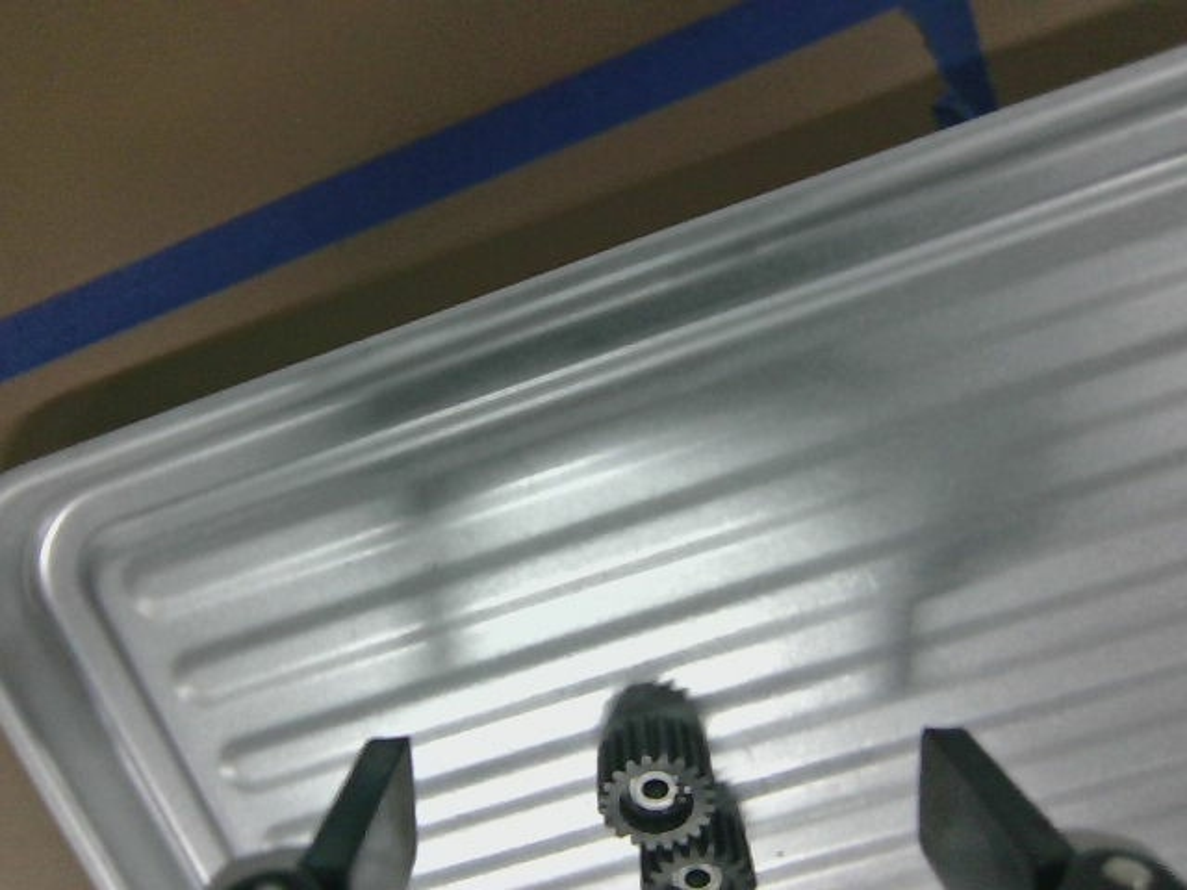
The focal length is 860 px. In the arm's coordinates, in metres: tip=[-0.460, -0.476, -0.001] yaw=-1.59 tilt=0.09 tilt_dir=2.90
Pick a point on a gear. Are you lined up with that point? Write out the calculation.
Gear: pixel (714, 861)
Going straight down, the gripper lands at: (660, 755)
Offset right in the image ≈ 0.009 m
Offset up in the image ≈ -0.018 m
Image right, in the arm's axes = (cos(yaw), sin(yaw)) = (cos(-1.59), sin(-1.59)) = (-0.019, -1.000)
Image up, in the arm's axes = (-sin(yaw), cos(yaw)) = (1.000, -0.019)
Move = offset right * image right + offset up * image up = 0.009 * (-0.019, -1.000) + (-0.018) * (1.000, -0.019) = (-0.018, -0.009) m
Goal = tip + move = (-0.460, -0.476) + (-0.018, -0.009) = (-0.478, -0.485) m
Length of the move = sqrt((-0.018)^2 + (-0.009)^2) = 0.02012 m
Lined up (within 0.02 m)? 0.02012 >= 0.02, so no
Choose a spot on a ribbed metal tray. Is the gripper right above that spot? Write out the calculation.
Ribbed metal tray: pixel (826, 455)
Going straight down, the gripper lands at: (660, 755)
Offset right in the image ≈ 0.029 m
Offset up in the image ≈ 0.057 m
Image right, in the arm's axes = (cos(yaw), sin(yaw)) = (cos(-1.59), sin(-1.59)) = (-0.019, -1.000)
Image up, in the arm's axes = (-sin(yaw), cos(yaw)) = (1.000, -0.019)
Move = offset right * image right + offset up * image up = 0.029 * (-0.019, -1.000) + 0.057 * (1.000, -0.019) = (0.056, -0.030) m
Goal = tip + move = (-0.460, -0.476) + (0.056, -0.030) = (-0.404, -0.506) m
Length of the move = sqrt(0.056^2 + (-0.030)^2) = 0.064 m
Lined up (within 0.02 m)? 0.064 >= 0.02, so no
